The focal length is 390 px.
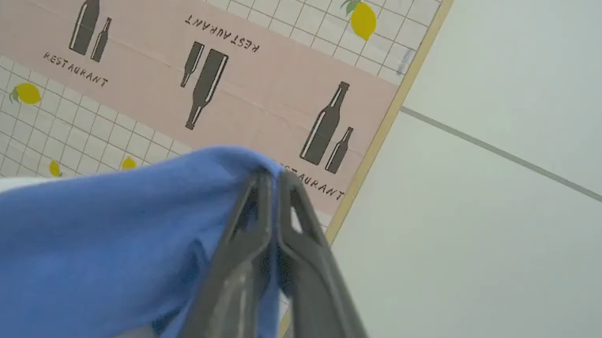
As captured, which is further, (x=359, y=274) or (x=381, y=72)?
(x=359, y=274)

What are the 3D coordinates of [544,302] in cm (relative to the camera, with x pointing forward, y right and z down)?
(101.0, 58.2, 32.0)

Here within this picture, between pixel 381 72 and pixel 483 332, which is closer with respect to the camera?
pixel 381 72

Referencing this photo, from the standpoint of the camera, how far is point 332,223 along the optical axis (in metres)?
0.853

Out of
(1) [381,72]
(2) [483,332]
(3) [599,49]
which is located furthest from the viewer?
(2) [483,332]

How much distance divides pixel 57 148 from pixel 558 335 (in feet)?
4.250

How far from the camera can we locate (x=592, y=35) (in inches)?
35.93

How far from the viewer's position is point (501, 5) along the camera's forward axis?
0.916 m

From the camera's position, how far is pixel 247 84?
0.821 metres

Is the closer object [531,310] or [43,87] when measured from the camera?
[43,87]

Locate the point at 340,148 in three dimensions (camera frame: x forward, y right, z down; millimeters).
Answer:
(829, 81, -42)

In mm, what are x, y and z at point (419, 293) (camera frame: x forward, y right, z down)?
(1030, 292, 310)

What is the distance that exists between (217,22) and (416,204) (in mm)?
635

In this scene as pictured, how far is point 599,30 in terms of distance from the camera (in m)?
0.910

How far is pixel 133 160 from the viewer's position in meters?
0.871

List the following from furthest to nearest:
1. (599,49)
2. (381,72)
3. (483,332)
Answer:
1. (483,332)
2. (599,49)
3. (381,72)

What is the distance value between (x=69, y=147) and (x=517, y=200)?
1.073 meters

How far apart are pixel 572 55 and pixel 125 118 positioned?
1027 millimetres

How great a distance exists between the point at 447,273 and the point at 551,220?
26.6 centimetres

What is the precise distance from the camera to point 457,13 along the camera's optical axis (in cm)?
92.5

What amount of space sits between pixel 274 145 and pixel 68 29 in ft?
1.807

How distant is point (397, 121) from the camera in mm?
968

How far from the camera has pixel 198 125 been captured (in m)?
0.844
